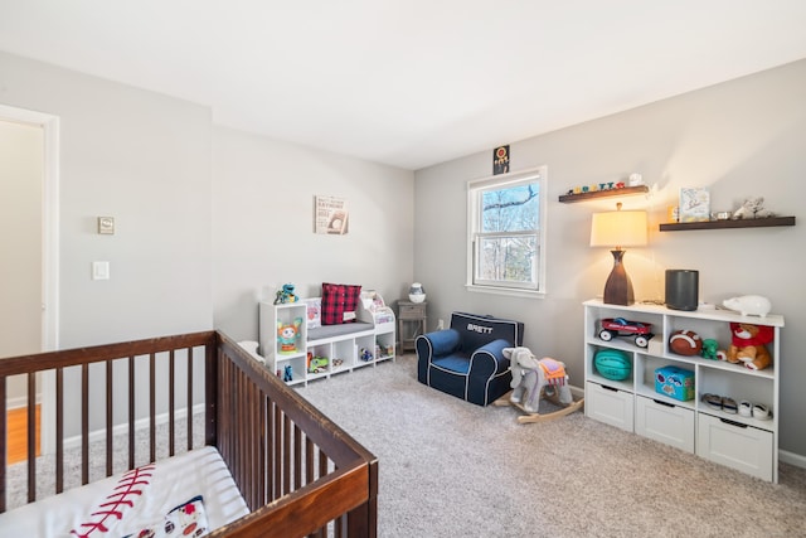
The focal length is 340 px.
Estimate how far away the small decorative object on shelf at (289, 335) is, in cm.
313.5
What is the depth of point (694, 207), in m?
2.264
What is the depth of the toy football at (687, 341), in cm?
219.1
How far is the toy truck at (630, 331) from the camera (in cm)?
246.7
